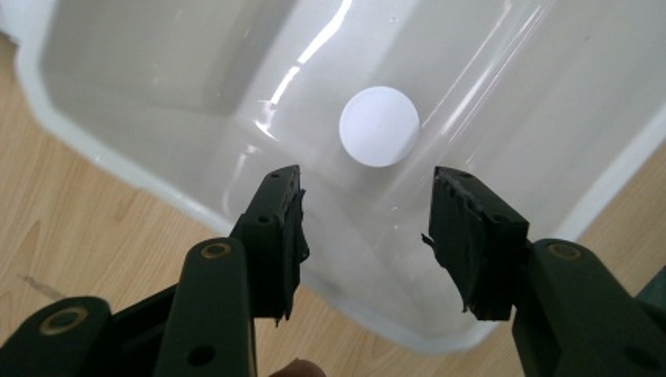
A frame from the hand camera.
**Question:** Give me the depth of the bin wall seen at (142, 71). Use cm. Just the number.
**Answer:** 15.5

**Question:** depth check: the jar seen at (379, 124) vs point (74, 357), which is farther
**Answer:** jar seen at (379, 124)

